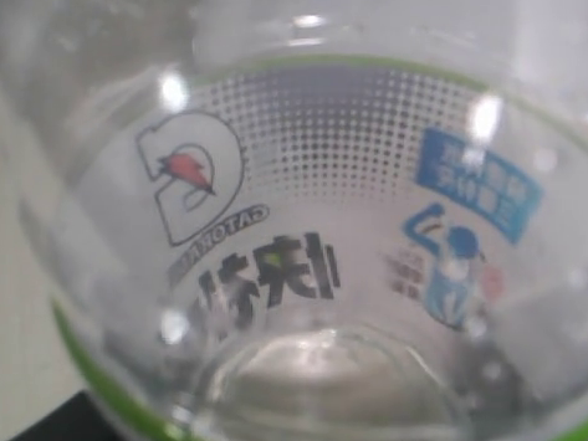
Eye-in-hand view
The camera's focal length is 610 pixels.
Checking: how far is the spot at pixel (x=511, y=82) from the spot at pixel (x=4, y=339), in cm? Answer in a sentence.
Taking depth into account, the spot at pixel (x=511, y=82) and the spot at pixel (x=4, y=339) are 22.2 cm apart.

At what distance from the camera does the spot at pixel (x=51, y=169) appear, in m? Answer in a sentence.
The spot at pixel (x=51, y=169) appears at a camera distance of 0.250 m.

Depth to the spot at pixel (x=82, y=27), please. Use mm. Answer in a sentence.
The distance between the lens and the spot at pixel (x=82, y=27) is 284 mm.

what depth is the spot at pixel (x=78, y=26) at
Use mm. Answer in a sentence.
Measured from the camera, the spot at pixel (x=78, y=26) is 284 mm away.

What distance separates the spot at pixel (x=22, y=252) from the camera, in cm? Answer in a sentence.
In this image, the depth of the spot at pixel (x=22, y=252) is roughly 23.3 cm.

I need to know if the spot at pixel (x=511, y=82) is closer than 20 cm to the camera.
No.

